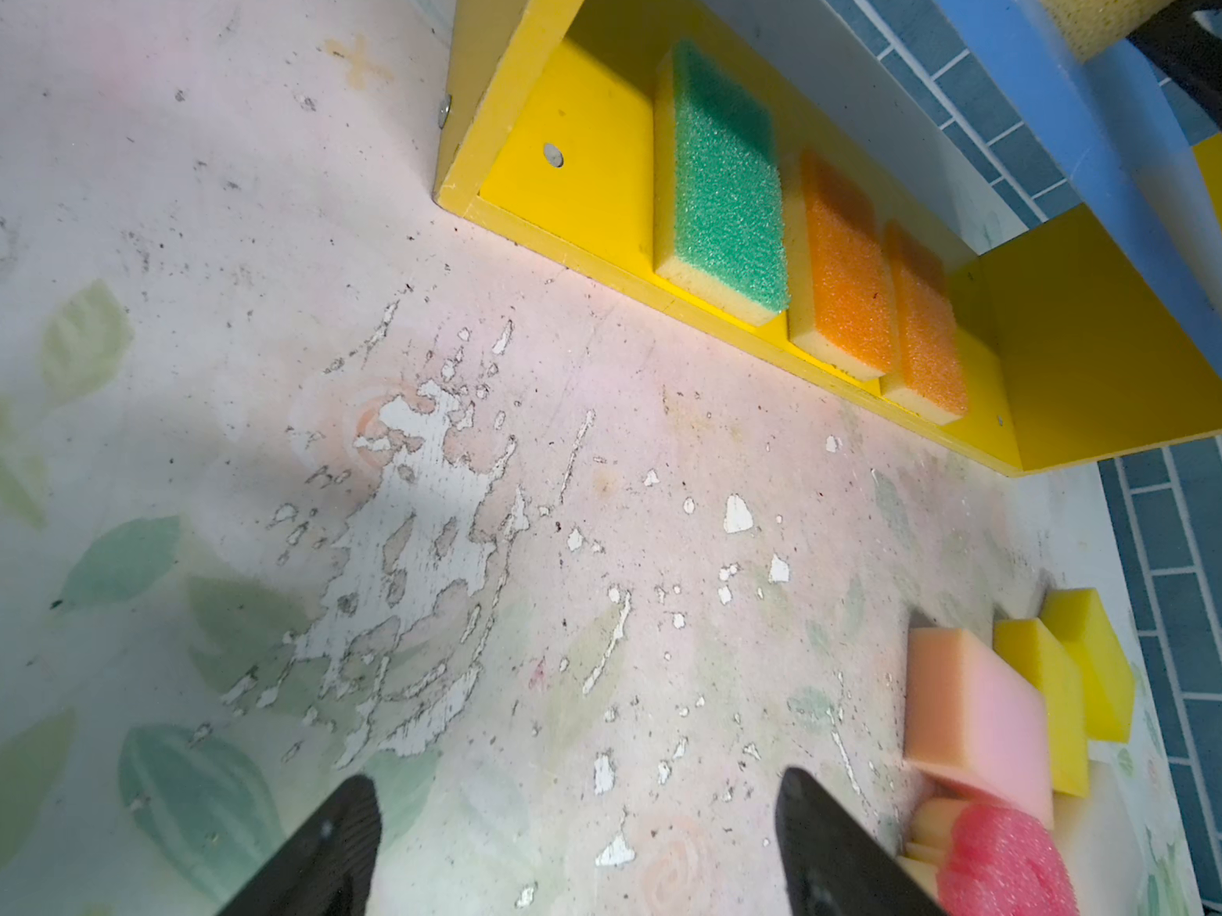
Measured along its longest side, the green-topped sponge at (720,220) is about 4.7 in.
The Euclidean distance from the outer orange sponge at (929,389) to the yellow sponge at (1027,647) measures 7.0 in.
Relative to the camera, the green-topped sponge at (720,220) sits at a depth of 9.4 in.
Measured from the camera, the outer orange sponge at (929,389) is 12.8 in away.
